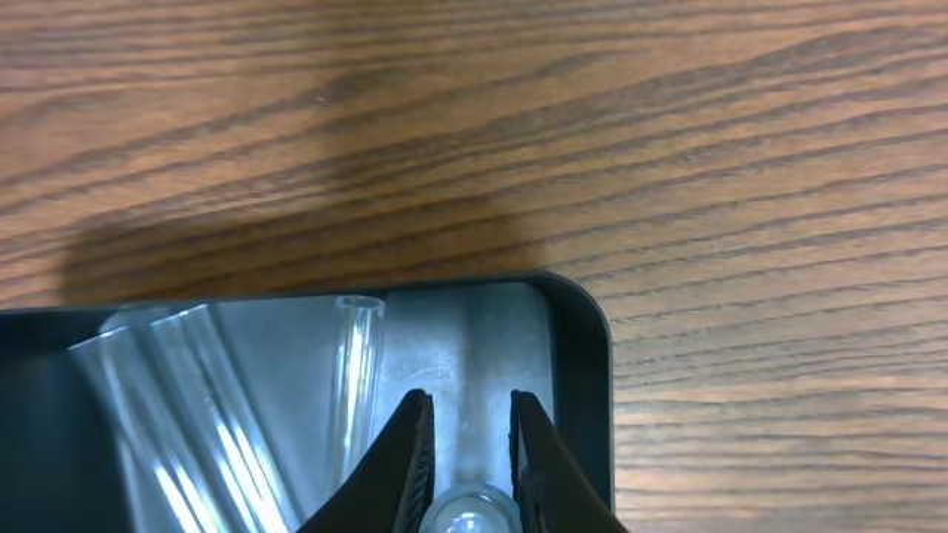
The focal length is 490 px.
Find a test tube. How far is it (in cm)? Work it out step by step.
Pixel: (360, 310)
Endpoints: (331, 392), (373, 395)
Size in pixels = √((373 - 331)² + (395 - 392)²) = 42 px
True size ≈ 1.5 cm
Depth = focal length · true size / size in pixels = 490 · 1.5 / 42 = 17.5 cm
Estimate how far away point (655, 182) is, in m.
0.174
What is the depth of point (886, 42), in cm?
16.8
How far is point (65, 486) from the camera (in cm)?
16.1
